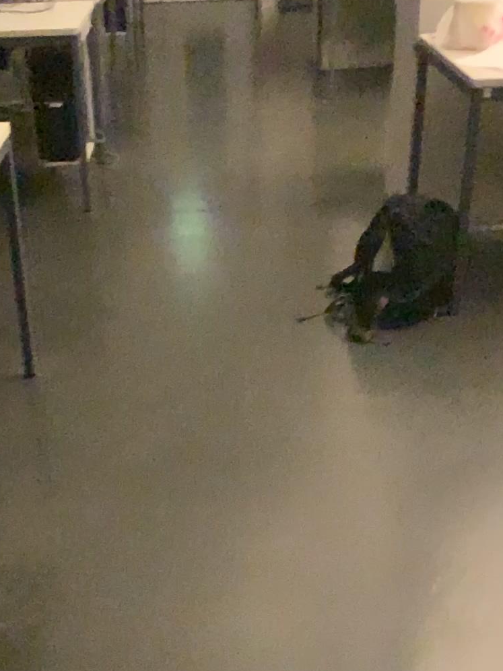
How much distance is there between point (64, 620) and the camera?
2099 millimetres

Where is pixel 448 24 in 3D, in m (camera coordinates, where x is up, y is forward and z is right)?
(1.07, 3.87, 0.68)

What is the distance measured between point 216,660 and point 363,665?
0.28 m

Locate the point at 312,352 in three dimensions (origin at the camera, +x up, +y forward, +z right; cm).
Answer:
(-5, 325, 18)

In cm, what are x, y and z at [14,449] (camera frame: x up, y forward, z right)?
(-30, 274, -62)

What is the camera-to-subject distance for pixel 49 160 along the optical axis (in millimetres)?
4714

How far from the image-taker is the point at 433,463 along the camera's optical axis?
267 centimetres

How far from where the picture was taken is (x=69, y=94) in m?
4.69

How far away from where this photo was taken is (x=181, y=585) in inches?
87.2

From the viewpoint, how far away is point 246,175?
16.5ft

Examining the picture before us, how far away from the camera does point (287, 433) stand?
110 inches

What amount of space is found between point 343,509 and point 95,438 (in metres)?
0.71

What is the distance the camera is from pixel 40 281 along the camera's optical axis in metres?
3.84

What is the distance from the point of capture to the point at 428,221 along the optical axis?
339 cm
